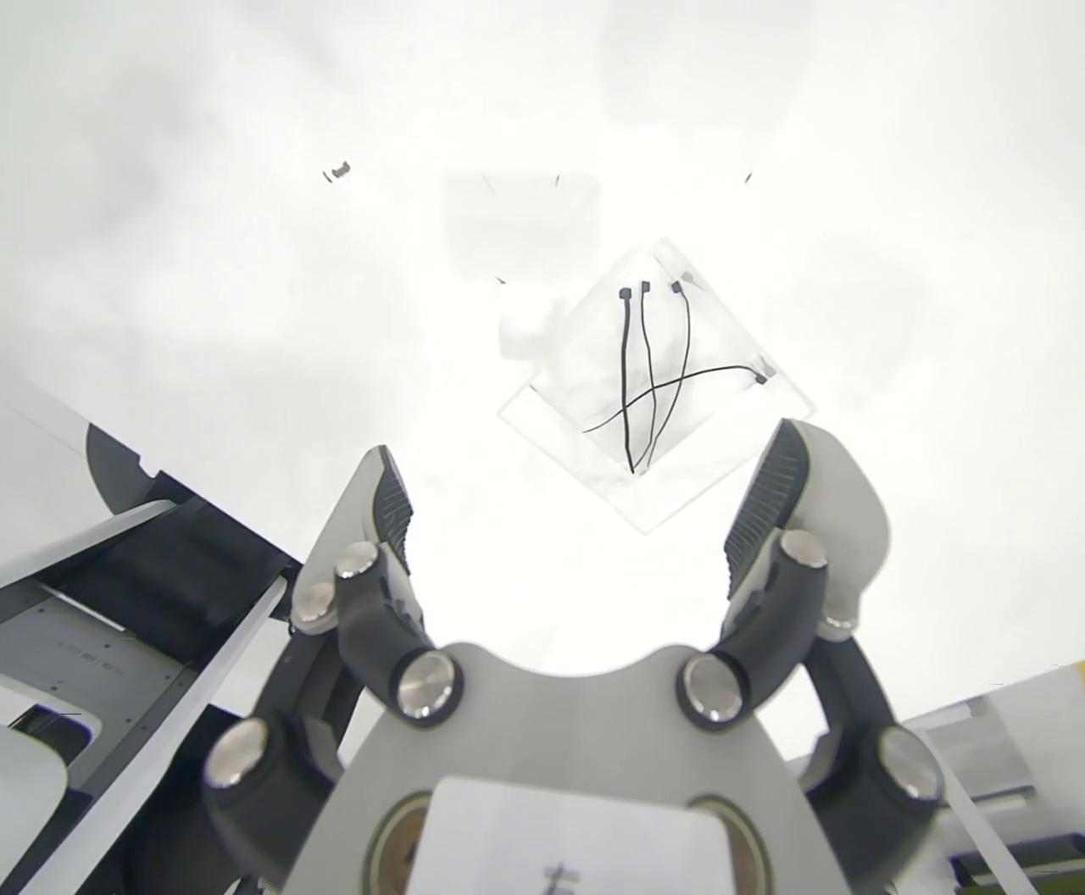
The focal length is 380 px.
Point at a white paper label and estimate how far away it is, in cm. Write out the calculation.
Location: (487, 837)
Edge pixels: (422, 836), (726, 836)
Span in the image = 726 − 422 = 304 px
Real span ≈ 3.5 cm
Depth = focal length × real span ÷ span in the image = 380 × 3.5 ÷ 304 = 4.4 cm
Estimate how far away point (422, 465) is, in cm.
22.1
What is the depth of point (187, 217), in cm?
16.8
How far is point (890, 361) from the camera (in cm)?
18.0
